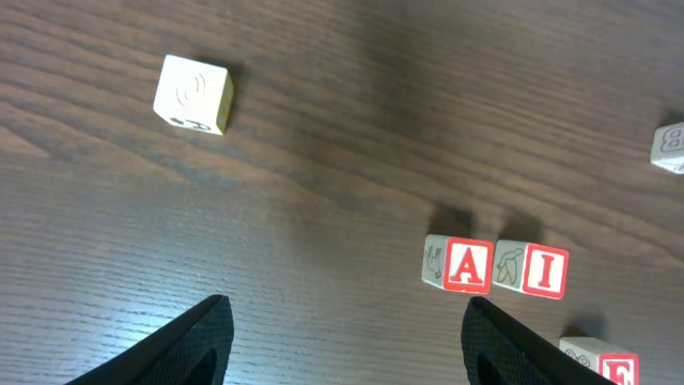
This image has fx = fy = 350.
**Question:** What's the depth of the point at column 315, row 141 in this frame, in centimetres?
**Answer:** About 21.6 cm

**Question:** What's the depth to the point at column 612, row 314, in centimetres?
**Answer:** About 24.9 cm

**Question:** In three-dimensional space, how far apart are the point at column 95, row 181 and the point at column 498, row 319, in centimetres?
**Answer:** About 20.9 cm

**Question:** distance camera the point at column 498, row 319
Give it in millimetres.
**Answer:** About 78 mm

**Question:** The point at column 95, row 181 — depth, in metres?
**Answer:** About 0.190 m

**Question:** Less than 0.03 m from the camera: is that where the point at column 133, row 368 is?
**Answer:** No

